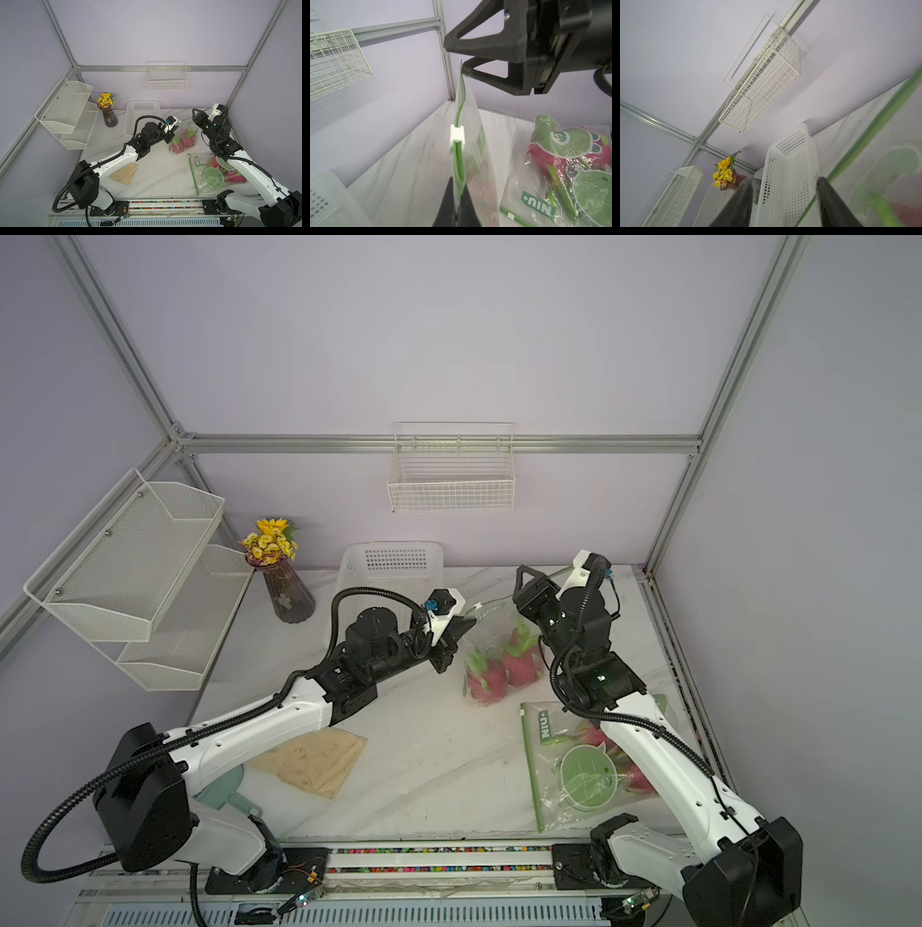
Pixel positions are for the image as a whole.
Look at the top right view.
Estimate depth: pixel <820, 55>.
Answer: 408 millimeters
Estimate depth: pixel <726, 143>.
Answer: 815 millimeters
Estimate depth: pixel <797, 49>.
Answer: 357 millimeters
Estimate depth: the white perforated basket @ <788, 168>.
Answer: 632 millimeters
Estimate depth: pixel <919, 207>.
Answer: 248 millimeters
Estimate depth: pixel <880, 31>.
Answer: 337 millimeters
